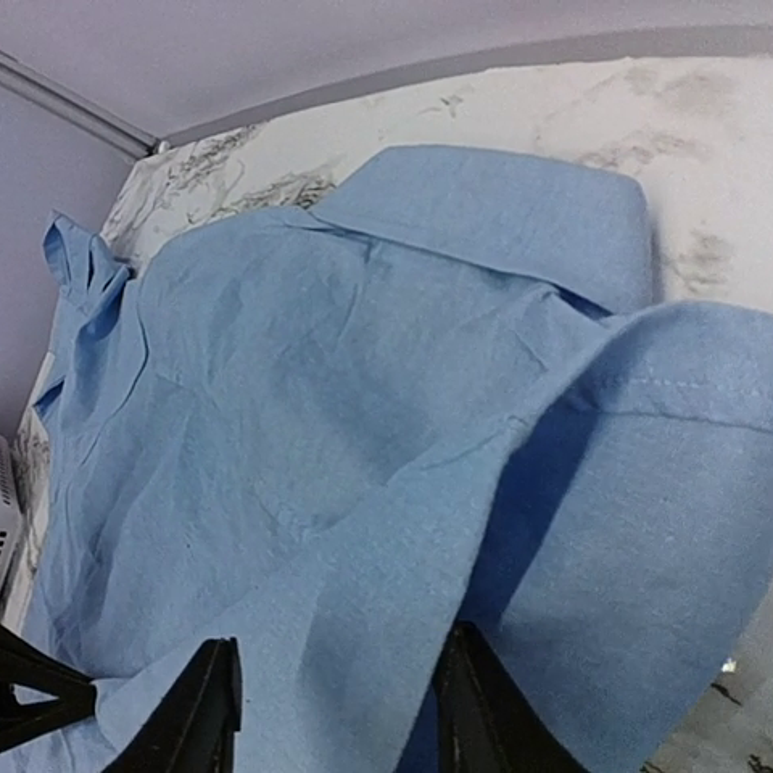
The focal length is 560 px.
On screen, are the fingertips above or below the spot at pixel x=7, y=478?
The fingertips appear below the spot at pixel x=7, y=478 in the photo.

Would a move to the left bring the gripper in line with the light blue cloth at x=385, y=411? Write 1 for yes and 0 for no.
0

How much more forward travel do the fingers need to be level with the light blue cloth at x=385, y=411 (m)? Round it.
0.08 meters in the pointing direction.

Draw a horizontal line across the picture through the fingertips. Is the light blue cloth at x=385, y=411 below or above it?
The light blue cloth at x=385, y=411 appears above the fingertips in the picture.

